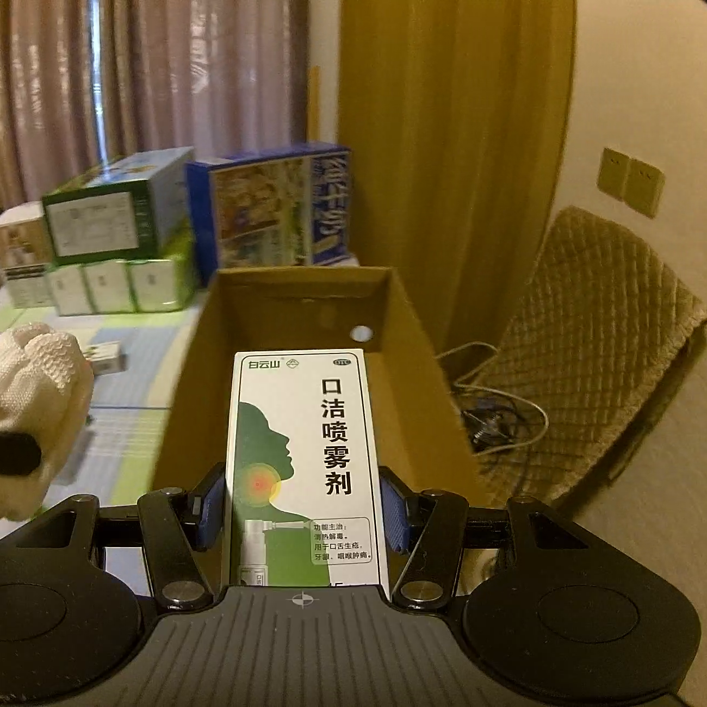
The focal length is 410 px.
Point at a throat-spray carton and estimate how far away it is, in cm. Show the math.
Location: (305, 467)
Edges: (225, 470), (377, 470)
Apparent span = 377 - 225 = 152 px
Real span ≈ 5.0 cm
Distance = focal length × real span / apparent span = 410 × 5.0 / 152 = 13.5 cm
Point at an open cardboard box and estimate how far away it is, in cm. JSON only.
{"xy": [297, 321], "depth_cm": 51.1}
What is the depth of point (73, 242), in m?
0.555
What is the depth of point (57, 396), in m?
0.161
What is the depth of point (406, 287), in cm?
87.8
